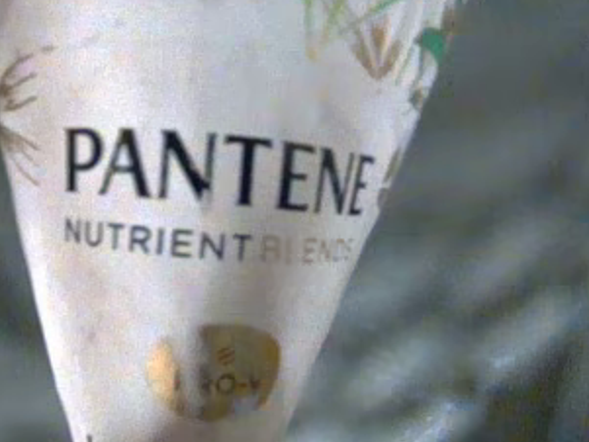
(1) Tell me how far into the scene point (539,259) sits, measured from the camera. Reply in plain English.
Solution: In camera coordinates, point (539,259) has a depth of 154 mm.
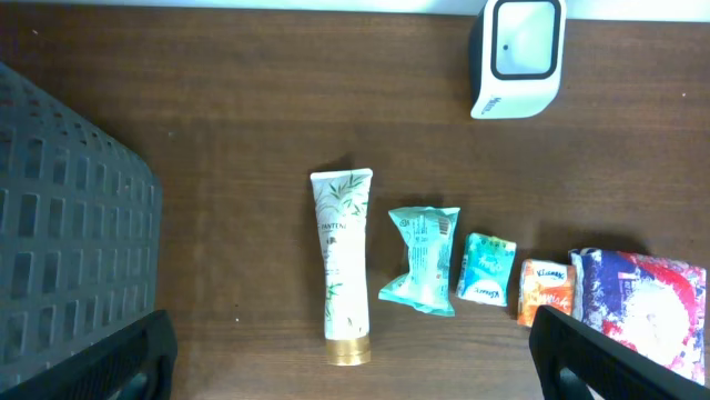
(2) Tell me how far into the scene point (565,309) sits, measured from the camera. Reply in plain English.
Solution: In camera coordinates, point (565,309) has a depth of 400 mm.
